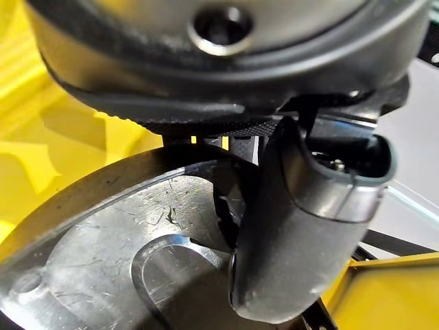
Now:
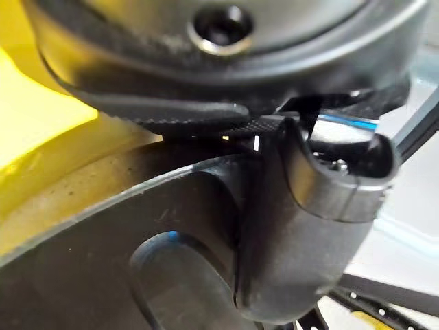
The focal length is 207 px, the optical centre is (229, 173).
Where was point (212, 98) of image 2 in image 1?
on the gripper
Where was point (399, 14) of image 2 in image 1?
on the gripper
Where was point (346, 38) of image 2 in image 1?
on the gripper
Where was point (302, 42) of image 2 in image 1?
on the gripper
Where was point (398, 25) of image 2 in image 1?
on the gripper
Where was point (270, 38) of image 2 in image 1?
on the gripper
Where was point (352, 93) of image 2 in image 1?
on the gripper
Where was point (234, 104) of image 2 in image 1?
on the gripper
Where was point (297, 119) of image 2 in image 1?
on the gripper
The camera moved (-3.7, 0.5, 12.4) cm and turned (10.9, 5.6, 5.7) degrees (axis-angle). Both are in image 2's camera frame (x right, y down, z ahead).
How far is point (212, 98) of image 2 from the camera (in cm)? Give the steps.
Same point in image 1: it moves with the camera, so can't triangulate
Depth by eye ≈ 5.6 cm
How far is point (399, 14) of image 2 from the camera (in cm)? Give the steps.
Same point in image 1: it moves with the camera, so can't triangulate
Depth by eye ≈ 4.0 cm
